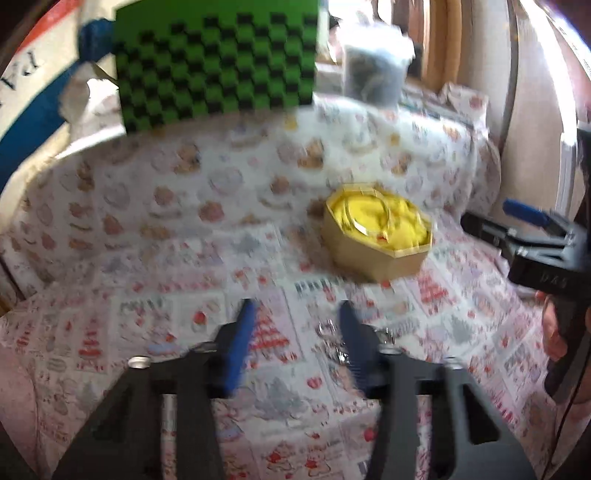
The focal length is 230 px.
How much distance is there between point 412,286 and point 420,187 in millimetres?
179

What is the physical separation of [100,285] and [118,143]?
15.6cm

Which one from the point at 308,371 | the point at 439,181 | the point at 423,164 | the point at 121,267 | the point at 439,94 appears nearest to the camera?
the point at 308,371

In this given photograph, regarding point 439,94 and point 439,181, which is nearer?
point 439,181

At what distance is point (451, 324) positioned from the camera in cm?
17.1

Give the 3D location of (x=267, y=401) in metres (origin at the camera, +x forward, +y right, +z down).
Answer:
(0.128, -0.018, 0.106)

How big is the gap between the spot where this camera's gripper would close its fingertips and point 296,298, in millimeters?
68

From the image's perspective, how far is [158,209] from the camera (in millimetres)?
221

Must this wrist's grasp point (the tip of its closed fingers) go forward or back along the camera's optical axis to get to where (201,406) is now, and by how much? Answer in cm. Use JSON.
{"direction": "back", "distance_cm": 8.3}

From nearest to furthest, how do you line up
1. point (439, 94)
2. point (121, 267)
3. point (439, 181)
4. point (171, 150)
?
1. point (171, 150)
2. point (121, 267)
3. point (439, 181)
4. point (439, 94)

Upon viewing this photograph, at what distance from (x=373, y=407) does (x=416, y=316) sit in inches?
3.74

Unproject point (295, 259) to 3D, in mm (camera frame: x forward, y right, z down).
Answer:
(233, 2, 13)

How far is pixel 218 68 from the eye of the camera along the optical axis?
0.13 metres

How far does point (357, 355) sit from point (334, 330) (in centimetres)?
10.1

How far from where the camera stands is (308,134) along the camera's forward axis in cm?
21.3

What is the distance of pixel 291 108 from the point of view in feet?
0.57

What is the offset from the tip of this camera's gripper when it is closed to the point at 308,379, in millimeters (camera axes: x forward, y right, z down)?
(13, 11, 61)

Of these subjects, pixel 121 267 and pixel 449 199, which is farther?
pixel 449 199

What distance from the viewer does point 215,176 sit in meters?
0.22

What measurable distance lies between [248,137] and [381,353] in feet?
0.69

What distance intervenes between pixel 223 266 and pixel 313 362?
0.13 meters

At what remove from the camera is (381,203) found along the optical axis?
26.8cm

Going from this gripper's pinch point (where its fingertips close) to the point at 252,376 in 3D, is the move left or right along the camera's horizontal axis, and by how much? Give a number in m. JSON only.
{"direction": "left", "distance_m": 0.030}

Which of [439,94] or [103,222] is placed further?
[439,94]

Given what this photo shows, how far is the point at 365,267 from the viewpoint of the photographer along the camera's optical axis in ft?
0.69

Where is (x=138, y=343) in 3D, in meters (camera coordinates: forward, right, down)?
(0.145, -0.131, 0.082)

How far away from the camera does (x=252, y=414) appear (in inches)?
4.73
